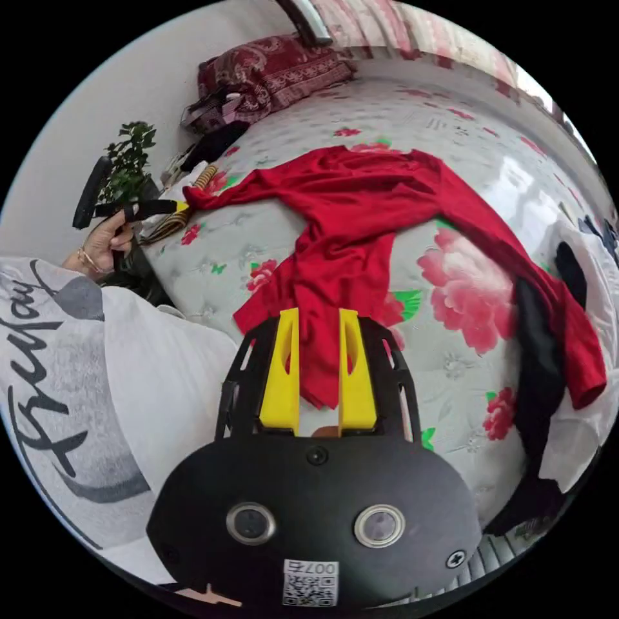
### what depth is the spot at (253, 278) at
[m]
0.293

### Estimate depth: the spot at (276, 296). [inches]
10.6

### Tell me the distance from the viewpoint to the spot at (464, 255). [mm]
204

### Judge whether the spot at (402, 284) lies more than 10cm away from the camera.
Yes

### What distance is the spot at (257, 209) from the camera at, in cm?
34.4

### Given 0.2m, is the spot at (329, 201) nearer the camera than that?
No

